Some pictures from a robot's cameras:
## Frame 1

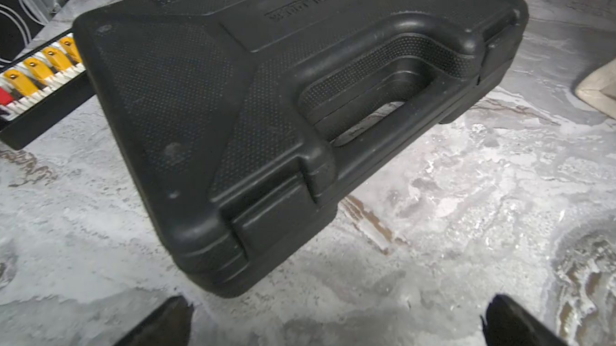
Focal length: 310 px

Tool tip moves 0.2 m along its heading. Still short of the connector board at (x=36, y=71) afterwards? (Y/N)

N

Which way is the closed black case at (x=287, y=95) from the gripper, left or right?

left

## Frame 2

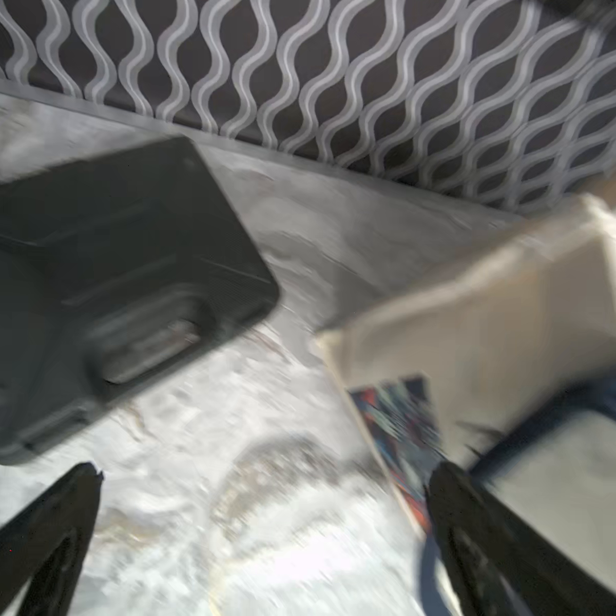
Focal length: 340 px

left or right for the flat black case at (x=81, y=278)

left

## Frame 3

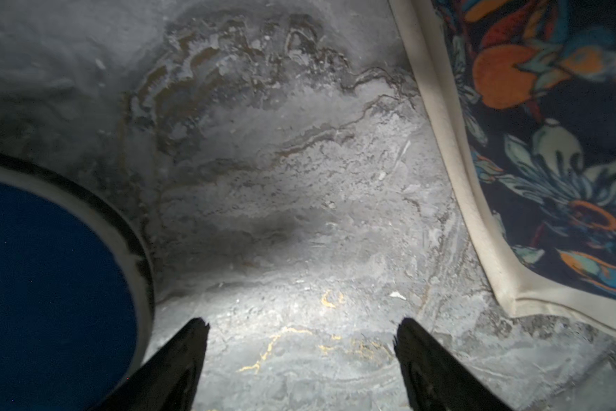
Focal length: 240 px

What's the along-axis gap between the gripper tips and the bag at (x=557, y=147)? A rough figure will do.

0.03 m

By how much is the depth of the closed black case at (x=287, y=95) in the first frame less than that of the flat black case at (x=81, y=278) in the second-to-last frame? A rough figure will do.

0.11 m

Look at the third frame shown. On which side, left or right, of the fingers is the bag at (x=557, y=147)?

right

